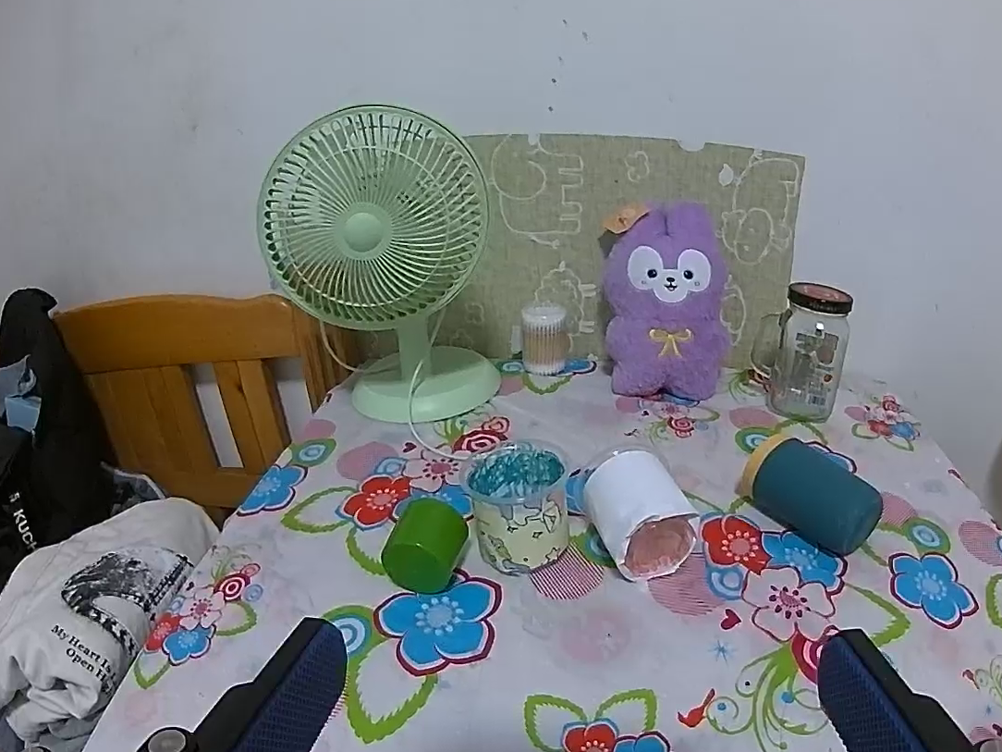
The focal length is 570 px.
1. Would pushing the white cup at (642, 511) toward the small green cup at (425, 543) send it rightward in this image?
no
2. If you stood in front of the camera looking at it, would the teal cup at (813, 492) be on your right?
no
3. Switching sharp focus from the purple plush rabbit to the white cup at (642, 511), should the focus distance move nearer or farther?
nearer
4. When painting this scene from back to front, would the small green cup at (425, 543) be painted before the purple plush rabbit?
no
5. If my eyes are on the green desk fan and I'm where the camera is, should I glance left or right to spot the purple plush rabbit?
right
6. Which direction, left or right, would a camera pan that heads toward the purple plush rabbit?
right
